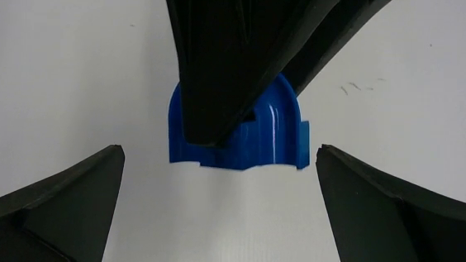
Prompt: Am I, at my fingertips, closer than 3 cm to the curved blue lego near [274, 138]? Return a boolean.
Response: false

